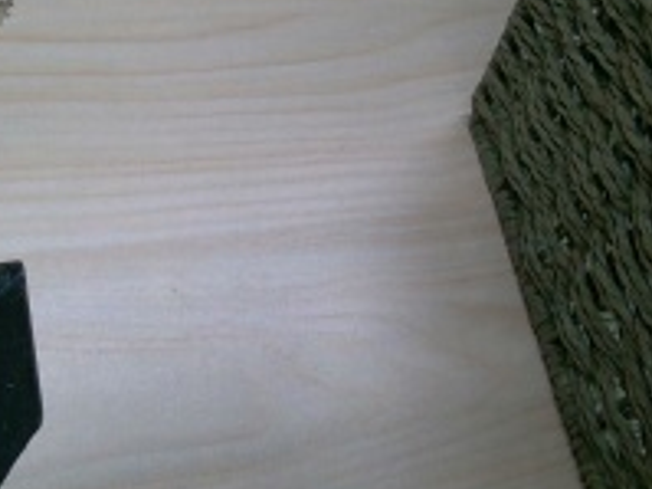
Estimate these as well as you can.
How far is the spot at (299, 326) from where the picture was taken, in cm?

20.4 cm.

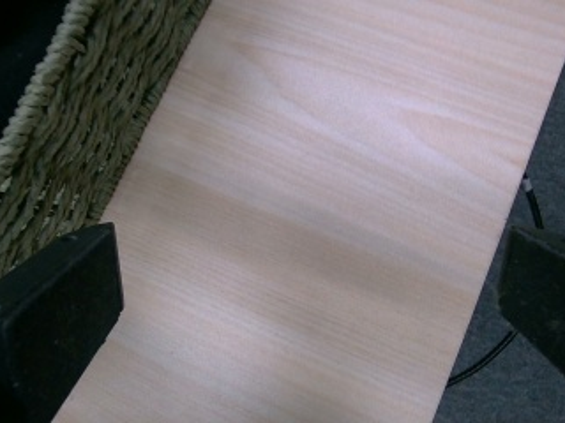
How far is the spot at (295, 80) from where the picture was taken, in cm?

18.0 cm.

